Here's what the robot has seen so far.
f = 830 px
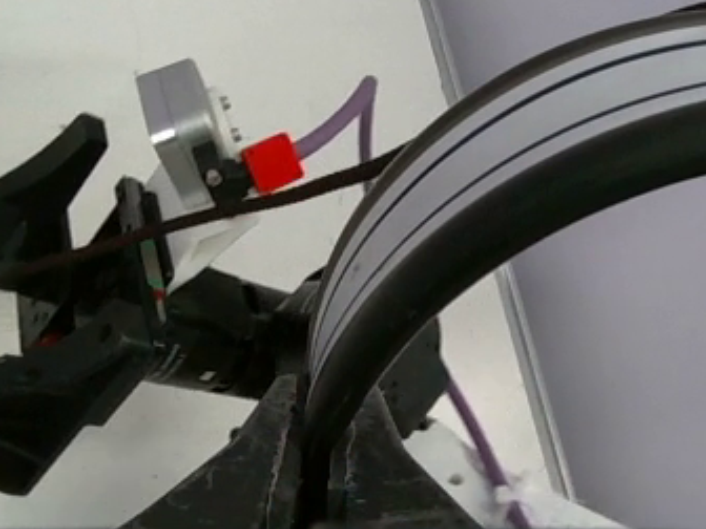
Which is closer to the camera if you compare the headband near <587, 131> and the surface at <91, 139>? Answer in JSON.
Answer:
{"result": "headband near <587, 131>"}
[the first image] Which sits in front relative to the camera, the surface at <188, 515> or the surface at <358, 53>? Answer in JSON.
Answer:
{"result": "surface at <188, 515>"}
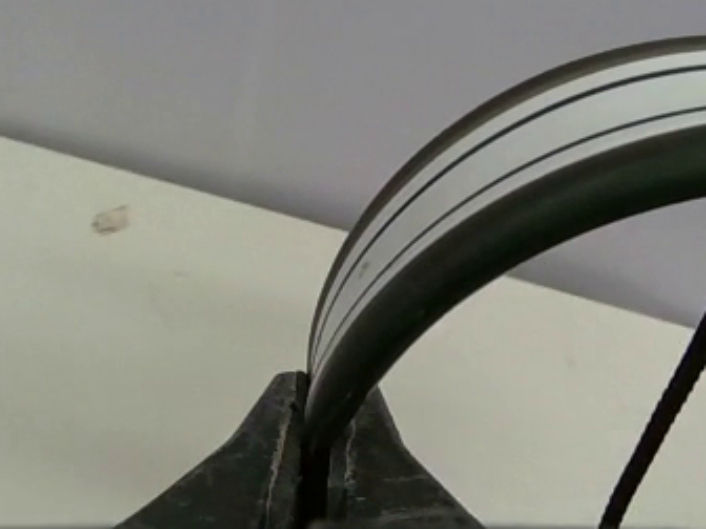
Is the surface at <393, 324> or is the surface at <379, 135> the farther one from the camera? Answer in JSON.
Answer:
{"result": "surface at <379, 135>"}
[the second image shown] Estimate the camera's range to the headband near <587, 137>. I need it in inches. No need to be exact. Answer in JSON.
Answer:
{"result_in": 4}
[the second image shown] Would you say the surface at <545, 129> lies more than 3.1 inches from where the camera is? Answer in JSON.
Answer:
{"result": true}
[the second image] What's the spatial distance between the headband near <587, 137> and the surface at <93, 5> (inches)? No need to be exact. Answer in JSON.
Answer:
{"result_in": 20}
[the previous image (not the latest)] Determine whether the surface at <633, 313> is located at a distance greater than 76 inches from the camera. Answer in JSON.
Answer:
{"result": false}
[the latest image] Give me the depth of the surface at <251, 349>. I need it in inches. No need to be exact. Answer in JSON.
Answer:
{"result_in": 24}
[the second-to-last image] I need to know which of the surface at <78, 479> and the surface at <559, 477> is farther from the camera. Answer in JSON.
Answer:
{"result": "surface at <559, 477>"}
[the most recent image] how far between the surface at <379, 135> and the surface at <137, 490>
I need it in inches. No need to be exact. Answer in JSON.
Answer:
{"result_in": 12}
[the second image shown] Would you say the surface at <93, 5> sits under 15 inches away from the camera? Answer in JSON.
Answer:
{"result": false}
